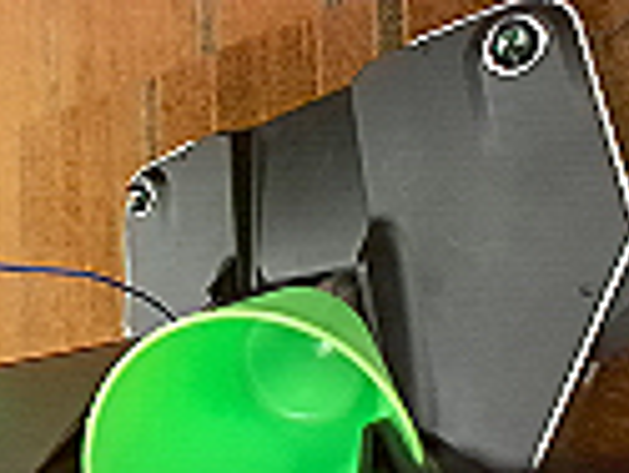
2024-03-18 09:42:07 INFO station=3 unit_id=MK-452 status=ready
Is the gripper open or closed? It isn't clear from this photo whether the gripper is open or closed.
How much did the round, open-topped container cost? Can't tell from the photo
I wonder if pixel 77,158 is further away from the camera than pixel 395,208. Yes
camera to pixel 178,42 longer than camera to pixel 445,138? Yes
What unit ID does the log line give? The log line gives the unit ID as MK-452.
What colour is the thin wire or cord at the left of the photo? Dark blue
Give me the range from the camera to the glossy bright green bowl at 259,389. [m] Round it. Digits only. 0.17
How far is it from the glossy bright green bowl at 259,389 over to pixel 410,324? [m] Round it. Digits only. 0.29
